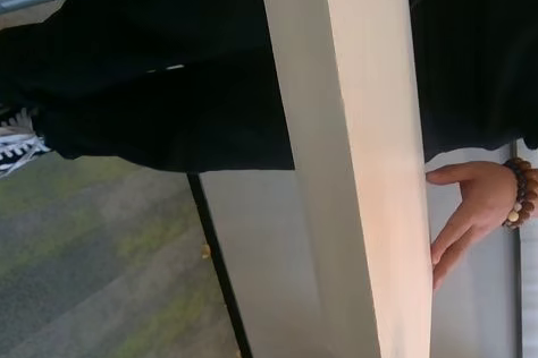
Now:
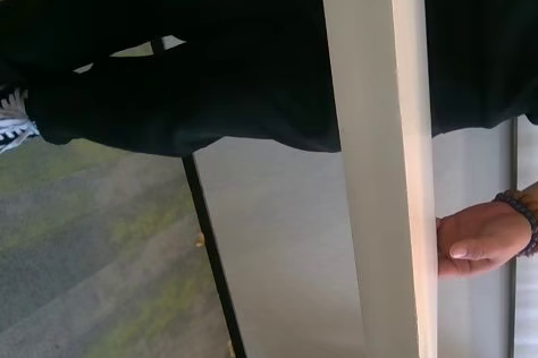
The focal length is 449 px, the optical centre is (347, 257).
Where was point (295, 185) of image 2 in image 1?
[298, 194]
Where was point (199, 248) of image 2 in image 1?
[205, 260]
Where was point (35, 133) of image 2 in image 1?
[42, 149]
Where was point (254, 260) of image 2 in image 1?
[260, 269]
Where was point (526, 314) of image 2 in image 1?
[533, 315]
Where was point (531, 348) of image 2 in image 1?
out of view
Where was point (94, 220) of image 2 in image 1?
[101, 235]
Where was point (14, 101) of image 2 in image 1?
[21, 119]
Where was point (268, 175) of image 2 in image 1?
[271, 185]
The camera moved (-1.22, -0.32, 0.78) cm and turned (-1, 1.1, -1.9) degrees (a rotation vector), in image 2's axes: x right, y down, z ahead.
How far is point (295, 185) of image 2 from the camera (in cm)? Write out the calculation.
Match in image 1: (298, 194)
Lens distortion: small
Corrected for the turn = (298, 194) rotated by (1, -1.1, 1.9) degrees = (291, 184)
Shift in x = 291 − 295 = -4 px, too small to triangulate
Estimated depth ≈ 127.2 cm
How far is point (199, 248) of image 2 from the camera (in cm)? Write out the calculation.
Match in image 1: (205, 260)
Lens distortion: small
Corrected for the turn = (205, 260) rotated by (1, -1.1, 1.9) degrees = (196, 247)
Shift in x = 196 − 199 = -3 px, too small to triangulate
Estimated depth ≈ 134.7 cm
